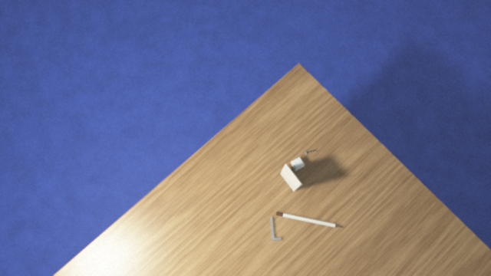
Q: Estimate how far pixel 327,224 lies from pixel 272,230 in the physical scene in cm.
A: 12
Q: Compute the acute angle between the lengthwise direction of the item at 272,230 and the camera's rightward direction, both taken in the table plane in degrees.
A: 85
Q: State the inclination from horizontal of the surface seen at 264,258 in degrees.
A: 0
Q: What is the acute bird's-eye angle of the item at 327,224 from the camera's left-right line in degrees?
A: 12
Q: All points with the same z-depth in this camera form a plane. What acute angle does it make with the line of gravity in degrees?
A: 75
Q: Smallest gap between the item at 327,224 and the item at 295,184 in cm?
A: 5
